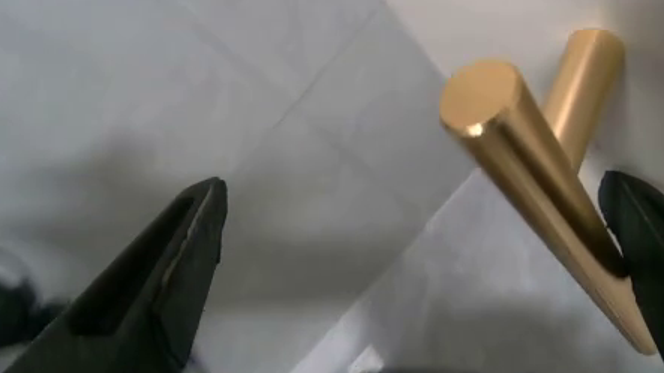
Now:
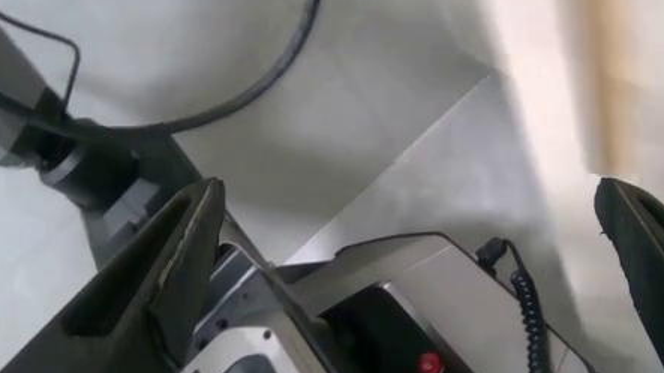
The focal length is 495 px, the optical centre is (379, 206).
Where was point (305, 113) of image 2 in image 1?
[311, 209]
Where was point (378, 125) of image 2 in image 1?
[397, 202]
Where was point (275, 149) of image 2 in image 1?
[284, 248]
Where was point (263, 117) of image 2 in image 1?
[265, 223]
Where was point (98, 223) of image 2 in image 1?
out of view
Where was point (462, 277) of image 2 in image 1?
out of view
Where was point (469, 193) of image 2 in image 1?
[506, 270]
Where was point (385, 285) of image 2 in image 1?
out of view
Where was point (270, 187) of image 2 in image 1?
[287, 283]
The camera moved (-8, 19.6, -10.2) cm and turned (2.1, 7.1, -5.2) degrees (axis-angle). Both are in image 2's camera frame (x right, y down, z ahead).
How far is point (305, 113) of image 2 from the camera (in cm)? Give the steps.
In image 1: (311, 209)
Lens distortion: small
With the camera's turn undone = (311, 209) rotated by (-2.1, -7.1, 5.2) degrees = (246, 218)
Shift in y = 218 - 113 = 105 px
Pixels from centre = 218 - 206 = 12 px
Depth = (focal length × move down - pixels from centre × move ahead) / shift = (495 × 19.6 - 12 × (-10.2)) / 105 = (9702 - (-122.4)) / 105 = 9824.4 / 105 = 93.6 cm
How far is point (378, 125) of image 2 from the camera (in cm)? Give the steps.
In image 1: (397, 202)
Lens distortion: small
With the camera's turn undone = (397, 202) rotated by (-2.1, -7.1, 5.2) degrees = (335, 219)
Shift in y = 219 - 125 = 94 px
Pixels from centre = 219 - 206 = 13 px
Depth = (focal length × move down - pixels from centre × move ahead) / shift = (495 × 19.6 - 13 × (-10.2)) / 94 = (9702 - (-132.6)) / 94 = 9834.6 / 94 = 104.6 cm
